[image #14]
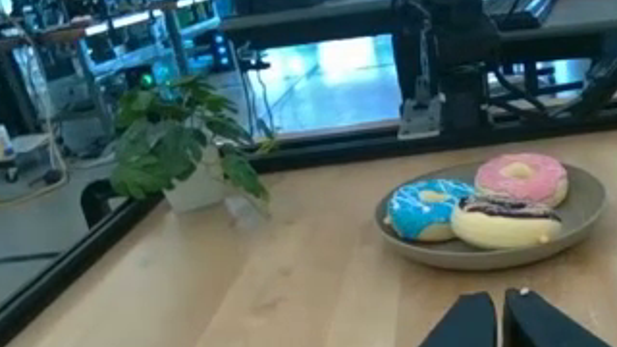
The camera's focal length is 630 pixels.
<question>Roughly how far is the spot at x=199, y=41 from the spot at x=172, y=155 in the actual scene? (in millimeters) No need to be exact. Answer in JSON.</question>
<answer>{"result_mm": 4028}</answer>
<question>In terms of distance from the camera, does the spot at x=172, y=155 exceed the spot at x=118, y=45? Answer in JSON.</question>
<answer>{"result": false}</answer>
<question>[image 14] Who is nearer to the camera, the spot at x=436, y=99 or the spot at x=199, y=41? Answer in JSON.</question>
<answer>{"result": "spot at x=436, y=99"}</answer>
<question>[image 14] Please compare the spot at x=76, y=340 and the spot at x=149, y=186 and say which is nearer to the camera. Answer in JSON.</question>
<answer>{"result": "spot at x=76, y=340"}</answer>
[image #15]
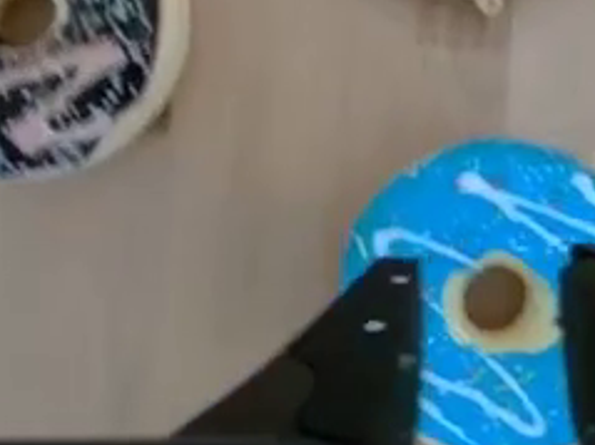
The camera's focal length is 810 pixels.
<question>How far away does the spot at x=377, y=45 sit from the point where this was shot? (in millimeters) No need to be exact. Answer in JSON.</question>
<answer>{"result_mm": 224}</answer>
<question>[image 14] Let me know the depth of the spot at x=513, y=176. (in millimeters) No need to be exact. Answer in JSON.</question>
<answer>{"result_mm": 505}</answer>
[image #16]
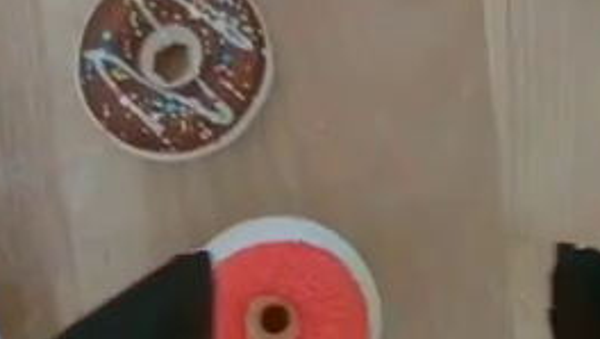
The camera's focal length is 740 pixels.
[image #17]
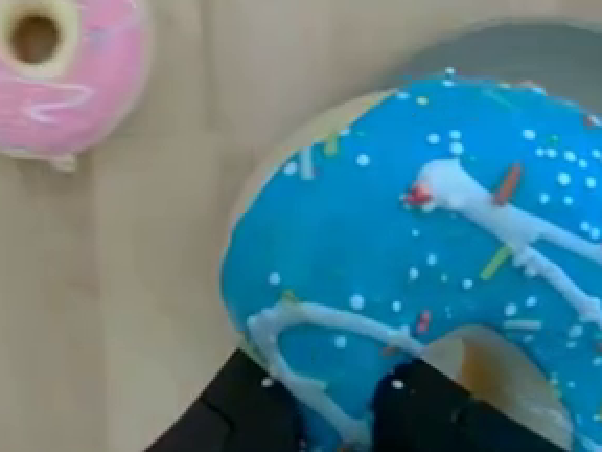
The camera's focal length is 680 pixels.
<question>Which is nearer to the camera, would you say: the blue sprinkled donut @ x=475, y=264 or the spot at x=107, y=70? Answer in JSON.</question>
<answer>{"result": "blue sprinkled donut @ x=475, y=264"}</answer>
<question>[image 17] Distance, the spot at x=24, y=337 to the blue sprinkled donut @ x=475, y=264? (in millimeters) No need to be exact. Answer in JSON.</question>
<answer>{"result_mm": 216}</answer>
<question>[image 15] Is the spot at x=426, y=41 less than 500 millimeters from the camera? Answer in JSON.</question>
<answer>{"result": true}</answer>
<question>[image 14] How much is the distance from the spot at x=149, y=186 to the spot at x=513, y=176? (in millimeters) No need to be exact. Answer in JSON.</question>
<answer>{"result_mm": 351}</answer>
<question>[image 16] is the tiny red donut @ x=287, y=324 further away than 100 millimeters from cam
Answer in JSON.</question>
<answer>{"result": true}</answer>
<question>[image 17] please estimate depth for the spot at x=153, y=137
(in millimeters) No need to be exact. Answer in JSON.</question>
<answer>{"result_mm": 257}</answer>
